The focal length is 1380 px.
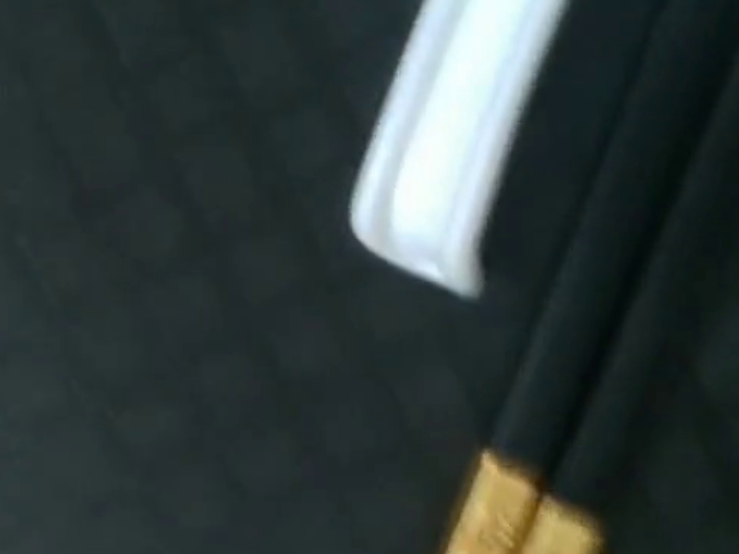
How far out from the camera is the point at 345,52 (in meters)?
0.164

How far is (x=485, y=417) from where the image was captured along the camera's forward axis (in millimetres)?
170

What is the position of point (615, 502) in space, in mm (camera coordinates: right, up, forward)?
(29, -27, 172)

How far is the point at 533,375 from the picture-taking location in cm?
16.9

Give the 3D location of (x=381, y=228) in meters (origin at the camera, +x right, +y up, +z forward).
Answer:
(0.001, 0.005, 0.156)

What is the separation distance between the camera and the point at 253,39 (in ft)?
0.535

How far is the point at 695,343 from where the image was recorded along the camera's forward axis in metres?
0.170

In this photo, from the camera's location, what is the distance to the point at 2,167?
6.51 inches

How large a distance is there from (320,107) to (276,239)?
1.6 centimetres

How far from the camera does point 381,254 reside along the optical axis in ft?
0.526

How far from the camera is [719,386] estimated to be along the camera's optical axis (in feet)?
0.560

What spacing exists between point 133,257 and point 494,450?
0.049 m

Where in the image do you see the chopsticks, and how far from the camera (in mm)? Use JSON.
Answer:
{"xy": [649, 140], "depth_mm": 165}

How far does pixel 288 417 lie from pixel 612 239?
43 millimetres

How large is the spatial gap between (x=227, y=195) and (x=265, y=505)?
3.9 cm
